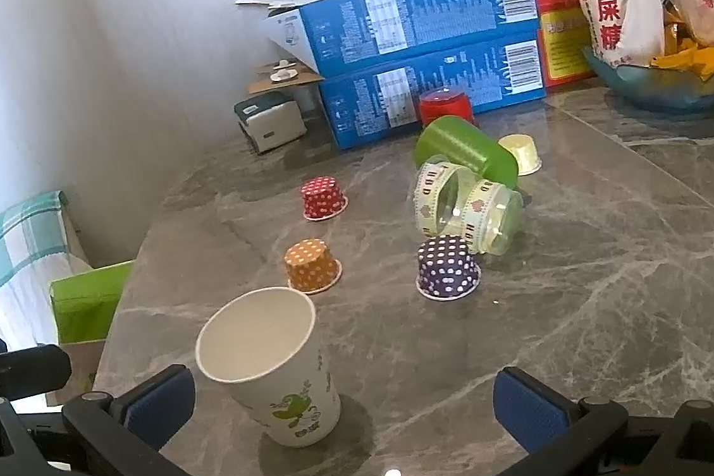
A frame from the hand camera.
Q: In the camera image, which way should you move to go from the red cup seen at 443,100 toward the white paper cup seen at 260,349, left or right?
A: left
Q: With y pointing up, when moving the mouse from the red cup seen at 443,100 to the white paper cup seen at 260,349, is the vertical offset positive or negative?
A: negative
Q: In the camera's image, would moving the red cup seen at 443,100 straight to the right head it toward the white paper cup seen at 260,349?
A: no
